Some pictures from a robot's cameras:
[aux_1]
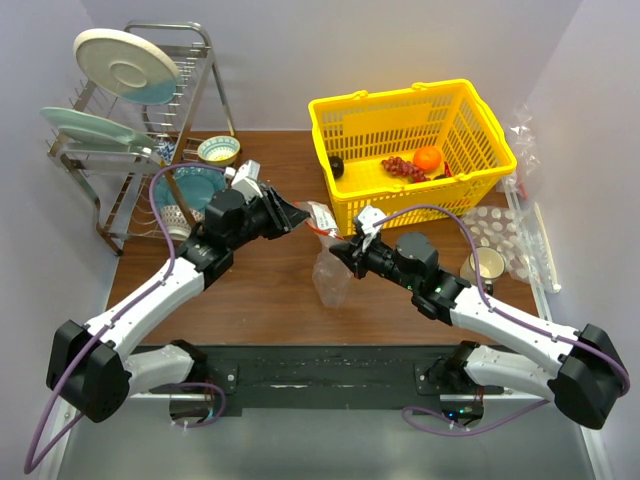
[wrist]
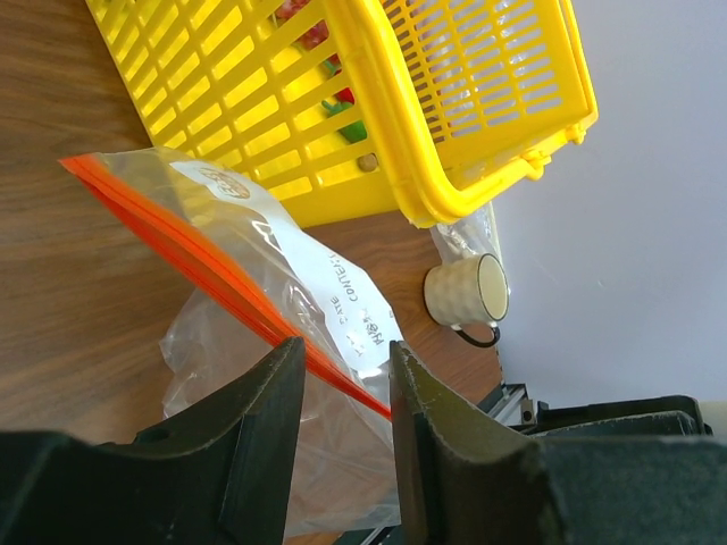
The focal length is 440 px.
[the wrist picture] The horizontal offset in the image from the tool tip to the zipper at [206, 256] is 5.4 cm left.
